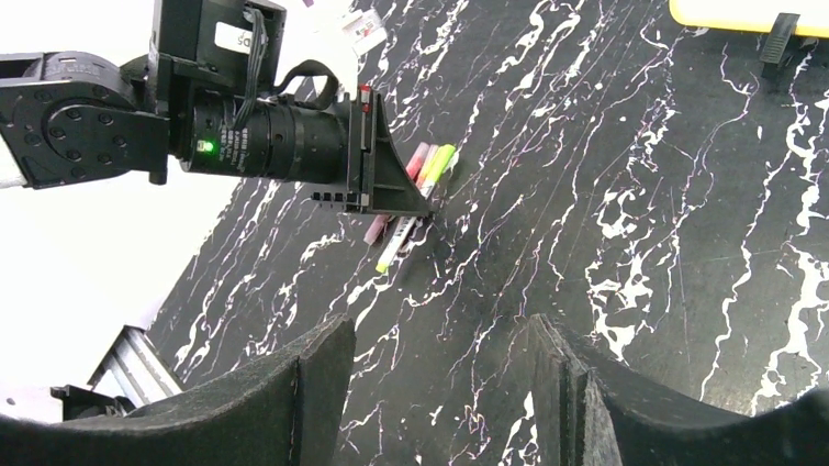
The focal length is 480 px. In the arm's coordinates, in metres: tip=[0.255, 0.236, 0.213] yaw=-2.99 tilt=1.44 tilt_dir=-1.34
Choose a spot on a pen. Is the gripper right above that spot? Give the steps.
Pen: at (444, 154)
Spot straight below the gripper: (615, 434)
Gap right in the picture ≈ -0.117 m
Gap up in the picture ≈ 0.279 m
Picture right, in the arm's axes = (cos(yaw), sin(yaw)) = (cos(-2.99), sin(-2.99)) = (-0.989, -0.151)
Picture up, in the arm's axes = (-sin(yaw), cos(yaw)) = (0.151, -0.989)
Move = gap right × picture right + gap up × picture up = -0.117 × (-0.989, -0.151) + 0.279 × (0.151, -0.989) = (0.158, -0.258) m
Goal = tip + move = (0.255, 0.236) + (0.158, -0.258) = (0.413, -0.022) m
Distance to move = √(0.158² + (-0.258)²) = 0.303 m
Lined up (within 0.02 m)? 0.303 ≥ 0.02, so no
